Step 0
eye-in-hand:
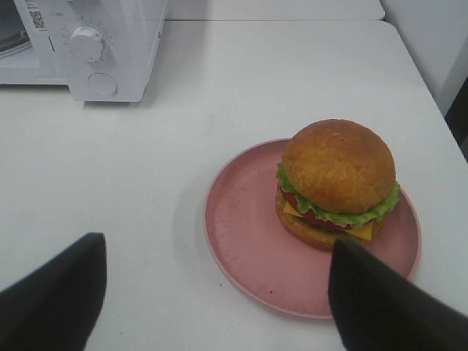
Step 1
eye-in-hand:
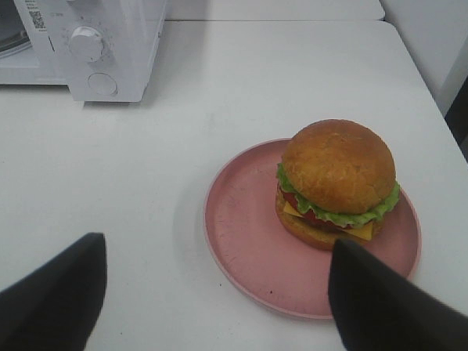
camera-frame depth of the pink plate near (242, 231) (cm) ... 39.1
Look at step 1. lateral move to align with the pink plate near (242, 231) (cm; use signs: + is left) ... -2.5
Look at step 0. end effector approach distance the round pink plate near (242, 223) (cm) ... 24.6
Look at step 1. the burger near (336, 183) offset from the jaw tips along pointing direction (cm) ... 19.5
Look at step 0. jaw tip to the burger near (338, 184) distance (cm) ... 22.8
